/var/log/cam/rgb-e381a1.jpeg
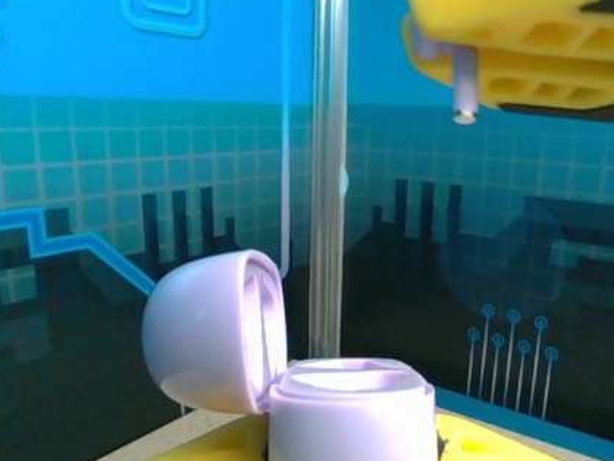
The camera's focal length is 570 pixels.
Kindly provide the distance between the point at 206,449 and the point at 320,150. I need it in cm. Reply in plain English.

A straight line from the point at 206,449 to the point at 320,150 would be 82.2 cm long.

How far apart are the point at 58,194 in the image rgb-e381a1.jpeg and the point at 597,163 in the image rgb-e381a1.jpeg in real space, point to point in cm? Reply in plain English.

The point at 58,194 in the image rgb-e381a1.jpeg and the point at 597,163 in the image rgb-e381a1.jpeg sit about 60.3 cm from each other.

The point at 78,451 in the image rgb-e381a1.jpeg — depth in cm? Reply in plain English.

The point at 78,451 in the image rgb-e381a1.jpeg appears at a camera distance of 64.3 cm.

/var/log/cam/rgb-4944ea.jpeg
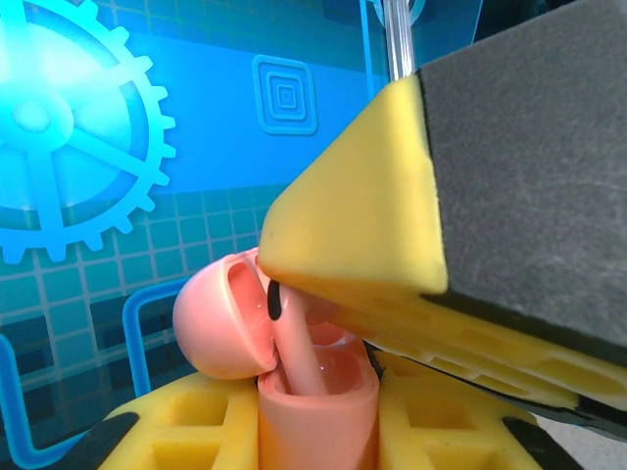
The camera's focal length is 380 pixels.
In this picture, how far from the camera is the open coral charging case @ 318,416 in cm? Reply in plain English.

The open coral charging case @ 318,416 sits 6.4 cm from the camera.

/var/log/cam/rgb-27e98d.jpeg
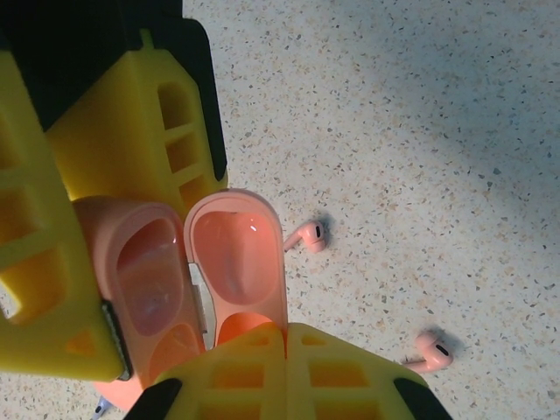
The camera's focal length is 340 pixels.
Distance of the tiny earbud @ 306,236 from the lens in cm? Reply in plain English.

The depth of the tiny earbud @ 306,236 is 22.7 cm.

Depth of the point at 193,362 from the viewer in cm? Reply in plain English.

The point at 193,362 is at a depth of 6.9 cm.

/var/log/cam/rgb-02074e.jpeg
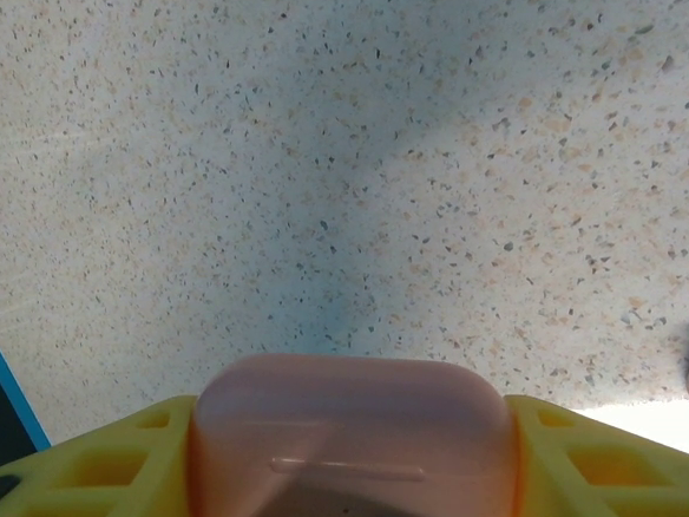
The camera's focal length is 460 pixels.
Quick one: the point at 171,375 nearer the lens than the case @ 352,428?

No

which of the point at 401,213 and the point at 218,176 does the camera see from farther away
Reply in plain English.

In terms of distance to the camera, between the point at 401,213 and the point at 218,176 the larger belongs to the point at 218,176.

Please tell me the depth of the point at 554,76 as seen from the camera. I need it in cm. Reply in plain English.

From where the picture was taken, the point at 554,76 is about 14.3 cm away.

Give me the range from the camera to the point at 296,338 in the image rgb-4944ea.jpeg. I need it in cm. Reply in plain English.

In camera coordinates, the point at 296,338 in the image rgb-4944ea.jpeg has a depth of 6.7 cm.

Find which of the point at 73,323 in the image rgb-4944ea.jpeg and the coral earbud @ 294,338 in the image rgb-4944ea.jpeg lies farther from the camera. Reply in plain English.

Of the point at 73,323 in the image rgb-4944ea.jpeg and the coral earbud @ 294,338 in the image rgb-4944ea.jpeg, the one with the larger depth is the point at 73,323 in the image rgb-4944ea.jpeg.

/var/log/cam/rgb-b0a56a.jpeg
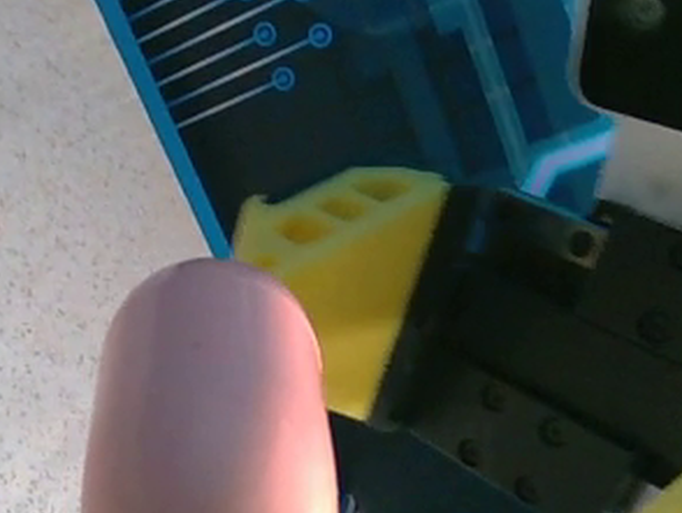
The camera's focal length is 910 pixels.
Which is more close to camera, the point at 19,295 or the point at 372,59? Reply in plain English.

In the depth comparison of the point at 19,295 and the point at 372,59, the closer one is the point at 19,295.

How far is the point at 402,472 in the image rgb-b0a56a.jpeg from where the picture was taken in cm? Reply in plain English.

The point at 402,472 in the image rgb-b0a56a.jpeg lies at roughly 81.4 cm from the camera.

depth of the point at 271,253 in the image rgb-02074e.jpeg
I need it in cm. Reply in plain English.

The point at 271,253 in the image rgb-02074e.jpeg has a depth from the camera of 22.9 cm.

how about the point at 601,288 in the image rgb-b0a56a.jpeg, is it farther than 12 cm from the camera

Yes

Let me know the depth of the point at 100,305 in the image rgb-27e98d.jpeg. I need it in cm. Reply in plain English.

Measured from the camera, the point at 100,305 in the image rgb-27e98d.jpeg is 6.5 cm away.

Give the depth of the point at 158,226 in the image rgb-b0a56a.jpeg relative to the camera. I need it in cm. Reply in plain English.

The camera sees the point at 158,226 in the image rgb-b0a56a.jpeg at a depth of 62.3 cm.

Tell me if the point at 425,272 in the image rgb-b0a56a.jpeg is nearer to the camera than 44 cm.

Yes

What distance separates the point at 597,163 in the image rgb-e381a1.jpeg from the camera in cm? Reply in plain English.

Looking through the camera, the point at 597,163 in the image rgb-e381a1.jpeg is about 66.2 cm away.

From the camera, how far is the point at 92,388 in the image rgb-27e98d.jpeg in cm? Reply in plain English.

From the look of it, the point at 92,388 in the image rgb-27e98d.jpeg is 27.8 cm from the camera.

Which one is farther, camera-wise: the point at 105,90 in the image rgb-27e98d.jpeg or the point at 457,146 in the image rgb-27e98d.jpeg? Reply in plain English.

Comparing the point at 105,90 in the image rgb-27e98d.jpeg with the point at 457,146 in the image rgb-27e98d.jpeg, the object at greater depth is the point at 457,146 in the image rgb-27e98d.jpeg.

